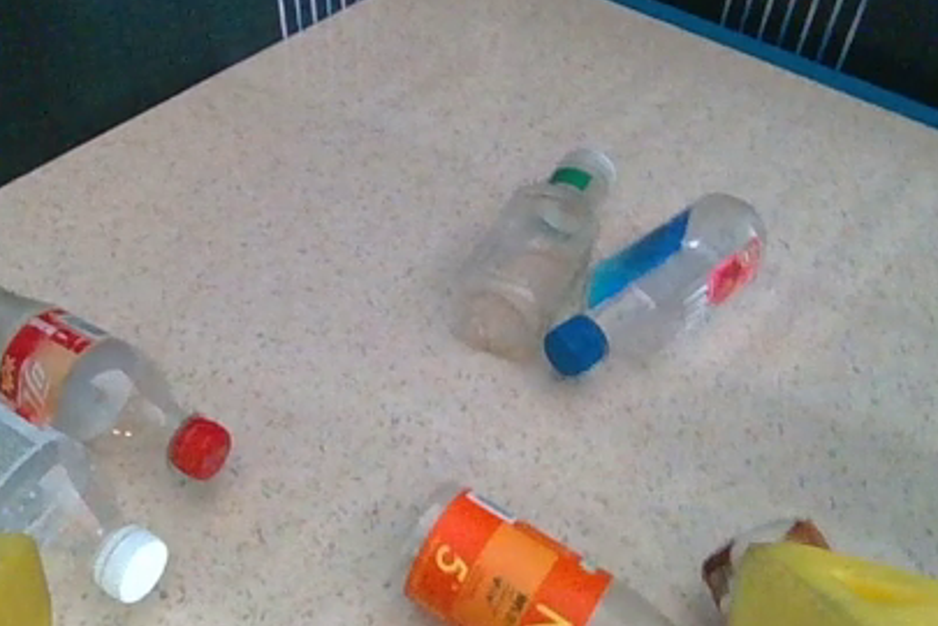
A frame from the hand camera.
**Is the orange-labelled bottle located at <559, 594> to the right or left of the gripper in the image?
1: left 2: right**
2

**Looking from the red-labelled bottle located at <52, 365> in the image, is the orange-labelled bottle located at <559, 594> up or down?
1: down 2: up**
1

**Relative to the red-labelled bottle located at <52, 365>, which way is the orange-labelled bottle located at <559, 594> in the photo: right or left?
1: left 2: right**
2

